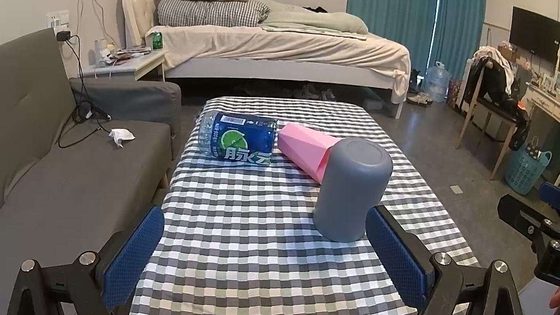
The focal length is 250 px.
Q1. Check the length of the bottle near column 239, row 138.
A1. Roughly 11.1 centimetres.

Q2. How broad is the bottle near column 239, row 138?
A2. Roughly 7.0 centimetres.

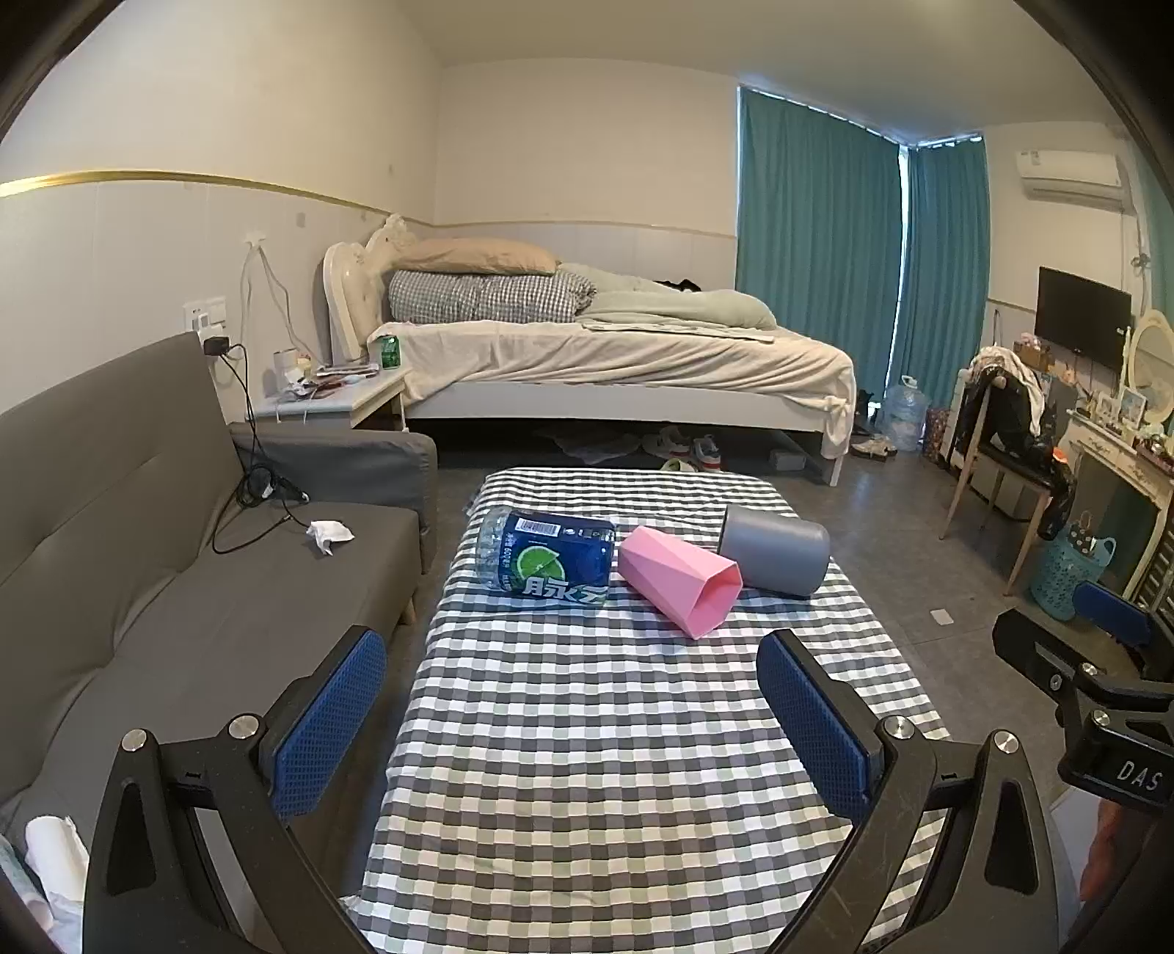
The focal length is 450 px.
Q3. Check the length of the pink cup.
A3. Roughly 10.7 centimetres.

Q4. How broad is the pink cup?
A4. Roughly 5.8 centimetres.

